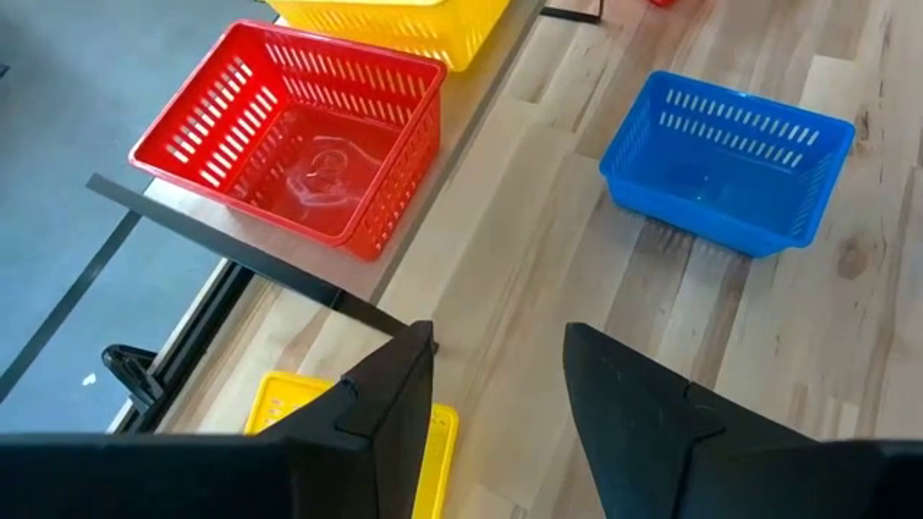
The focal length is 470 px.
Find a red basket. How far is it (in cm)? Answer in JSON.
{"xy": [293, 131], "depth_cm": 31.6}
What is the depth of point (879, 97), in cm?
41.3
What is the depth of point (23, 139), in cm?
181.1
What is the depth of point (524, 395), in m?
0.37
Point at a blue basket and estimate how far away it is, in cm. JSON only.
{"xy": [723, 163], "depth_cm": 41.2}
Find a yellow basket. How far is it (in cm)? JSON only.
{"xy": [290, 389], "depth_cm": 36.0}
